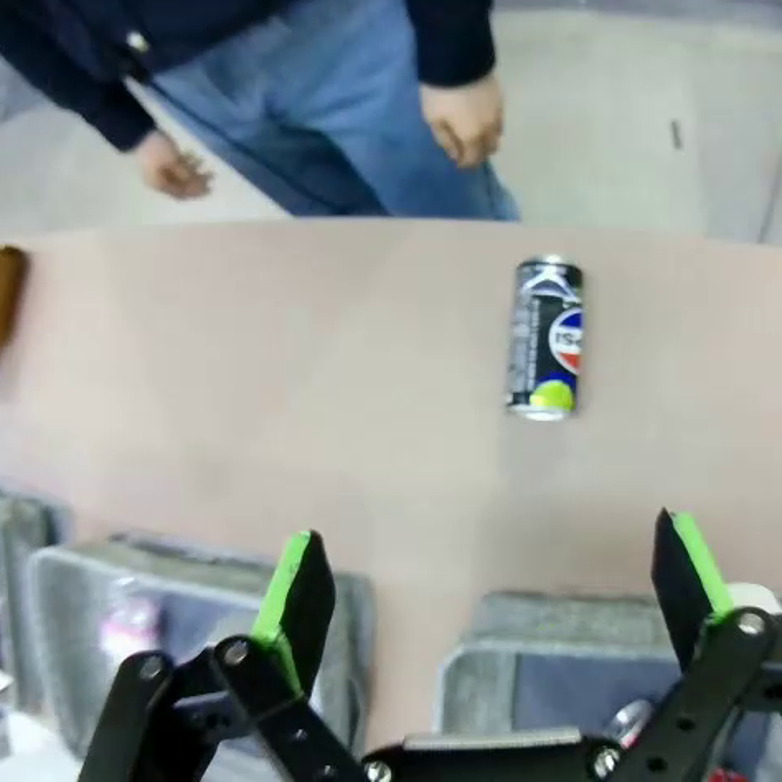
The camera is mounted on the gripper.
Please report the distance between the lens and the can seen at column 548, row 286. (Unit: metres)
0.42

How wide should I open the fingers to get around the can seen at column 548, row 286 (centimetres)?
5

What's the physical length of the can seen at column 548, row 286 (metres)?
0.12

